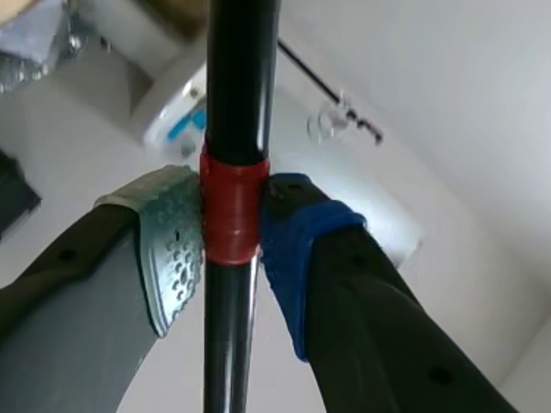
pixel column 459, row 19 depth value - 167.2 cm
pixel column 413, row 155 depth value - 254.7 cm
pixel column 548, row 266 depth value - 246.1 cm
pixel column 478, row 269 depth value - 259.0 cm
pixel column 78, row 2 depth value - 203.4 cm
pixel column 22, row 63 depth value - 183.4 cm
